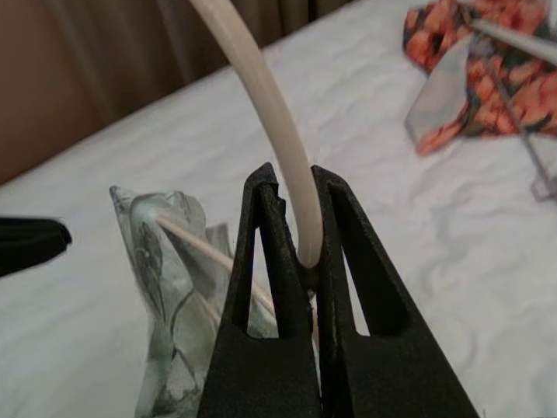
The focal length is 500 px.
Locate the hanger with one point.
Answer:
(258,92)

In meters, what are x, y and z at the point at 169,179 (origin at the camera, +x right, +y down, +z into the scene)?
(-0.194, -0.053, 0.873)

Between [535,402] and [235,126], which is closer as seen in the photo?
[535,402]

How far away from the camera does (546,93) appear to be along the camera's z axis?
80.5 cm

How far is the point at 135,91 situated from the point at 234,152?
3.240 ft

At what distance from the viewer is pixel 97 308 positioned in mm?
729

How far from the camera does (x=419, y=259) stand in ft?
2.30

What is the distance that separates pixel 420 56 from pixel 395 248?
1.345ft

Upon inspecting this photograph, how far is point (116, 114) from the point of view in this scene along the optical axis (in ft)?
5.62

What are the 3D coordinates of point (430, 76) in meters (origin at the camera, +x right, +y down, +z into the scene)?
(0.264, -0.232, 0.878)

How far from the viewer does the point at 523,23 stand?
882 mm

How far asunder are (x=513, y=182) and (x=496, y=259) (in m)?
0.14

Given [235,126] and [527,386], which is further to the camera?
[235,126]

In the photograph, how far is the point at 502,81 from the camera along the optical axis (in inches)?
33.14

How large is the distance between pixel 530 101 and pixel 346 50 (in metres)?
0.36

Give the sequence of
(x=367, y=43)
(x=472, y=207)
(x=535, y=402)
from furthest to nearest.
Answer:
1. (x=367, y=43)
2. (x=472, y=207)
3. (x=535, y=402)

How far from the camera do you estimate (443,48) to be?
90.8 cm

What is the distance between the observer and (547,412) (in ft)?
1.80
